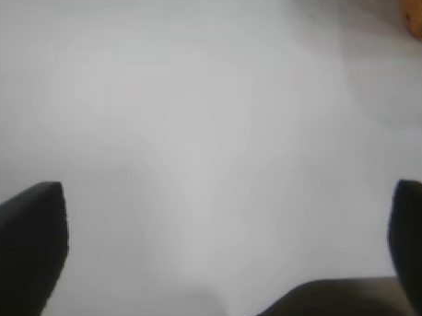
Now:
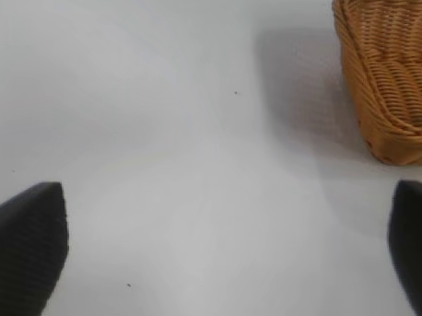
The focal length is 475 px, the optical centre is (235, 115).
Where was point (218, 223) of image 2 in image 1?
[223, 106]
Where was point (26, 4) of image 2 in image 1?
out of view
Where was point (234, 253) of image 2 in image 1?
[239, 142]
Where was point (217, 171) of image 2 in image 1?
[224, 43]
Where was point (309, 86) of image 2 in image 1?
out of view
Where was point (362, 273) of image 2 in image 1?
[378, 168]
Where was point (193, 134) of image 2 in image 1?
out of view
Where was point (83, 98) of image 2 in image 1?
out of view
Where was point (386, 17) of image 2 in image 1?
out of view
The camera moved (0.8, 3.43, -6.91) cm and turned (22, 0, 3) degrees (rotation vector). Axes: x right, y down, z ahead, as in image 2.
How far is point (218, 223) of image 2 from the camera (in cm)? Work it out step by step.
Match in image 1: (223, 106)
Lens distortion: small
With the camera's turn undone = (223, 106) rotated by (-22, 0, -3) degrees = (227, 297)
Parallax in y = 297 - 223 = 74 px
Pixels from centre = 297 - 115 = 182 px
Depth = (focal length · move down - pixels from centre · move ahead) / parallax = (475 · 3.43 - 182 · (-6.91)) / 74 = (1629.25 - (-1257.62)) / 74 = 2886.87 / 74 = 39.0 cm
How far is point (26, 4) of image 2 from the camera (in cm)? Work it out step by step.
Match in image 1: out of view, so can't triangulate
Estimated depth ≈ 54.1 cm
